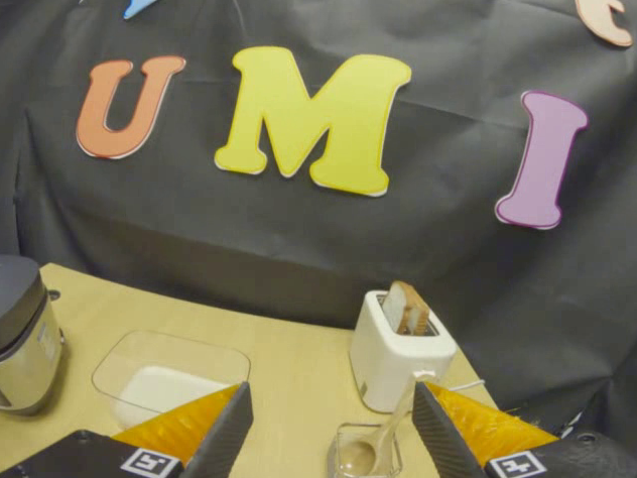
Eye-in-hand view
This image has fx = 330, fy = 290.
* **the wooden table at x=295, y=359 camera depth:** 0.629 meters.
* **camera range to the white toaster at x=396, y=349:** 0.456 meters.
* **the point at x=338, y=272 z distance from camera:** 0.705 meters.
* **depth of the point at x=586, y=359:** 0.634 meters.
* **depth to the point at x=555, y=377:** 0.660 meters.
